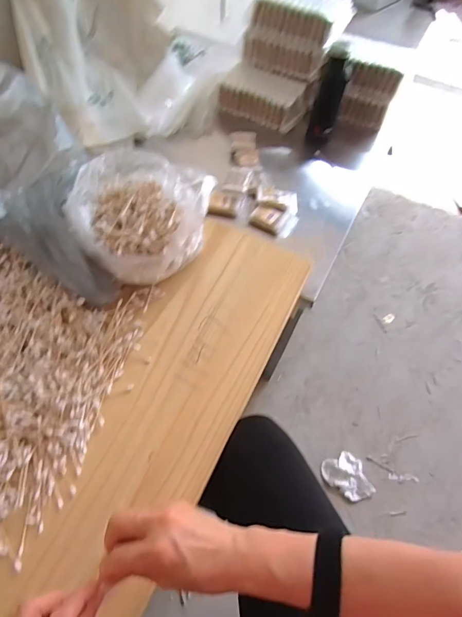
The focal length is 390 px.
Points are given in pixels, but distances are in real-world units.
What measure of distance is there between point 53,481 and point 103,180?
45.6cm

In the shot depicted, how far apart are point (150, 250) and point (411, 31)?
229.9 centimetres

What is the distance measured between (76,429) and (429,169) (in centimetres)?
157.4

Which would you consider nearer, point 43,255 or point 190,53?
point 43,255

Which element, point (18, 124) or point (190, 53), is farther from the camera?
point (190, 53)

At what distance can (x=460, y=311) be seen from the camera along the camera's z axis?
1214 millimetres

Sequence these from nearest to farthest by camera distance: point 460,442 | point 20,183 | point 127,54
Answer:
1. point 20,183
2. point 127,54
3. point 460,442

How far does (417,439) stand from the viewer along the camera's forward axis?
1.005m

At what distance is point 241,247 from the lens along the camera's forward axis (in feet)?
2.344

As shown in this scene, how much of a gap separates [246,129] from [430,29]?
1.731 metres

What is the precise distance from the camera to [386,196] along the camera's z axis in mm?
1449

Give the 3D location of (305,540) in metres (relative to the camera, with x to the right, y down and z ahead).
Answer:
(0.064, 0.197, 0.335)

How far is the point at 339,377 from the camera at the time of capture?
3.603ft

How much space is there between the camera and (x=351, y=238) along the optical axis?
135.1 centimetres

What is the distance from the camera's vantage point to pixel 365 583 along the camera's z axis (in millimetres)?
295

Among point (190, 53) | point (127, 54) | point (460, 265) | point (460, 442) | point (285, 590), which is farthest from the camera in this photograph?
point (460, 265)

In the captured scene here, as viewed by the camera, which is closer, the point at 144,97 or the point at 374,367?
the point at 144,97

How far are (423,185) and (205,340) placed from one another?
1.325m

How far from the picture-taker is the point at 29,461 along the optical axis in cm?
50.5

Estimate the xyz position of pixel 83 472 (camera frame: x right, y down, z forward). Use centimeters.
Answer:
(-19.2, 21.2, 50.9)

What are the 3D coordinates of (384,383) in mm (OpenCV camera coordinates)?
(421, 207, 1082)

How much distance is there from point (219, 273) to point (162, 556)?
1.474 ft

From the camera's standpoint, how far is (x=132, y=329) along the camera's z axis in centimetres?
61.6
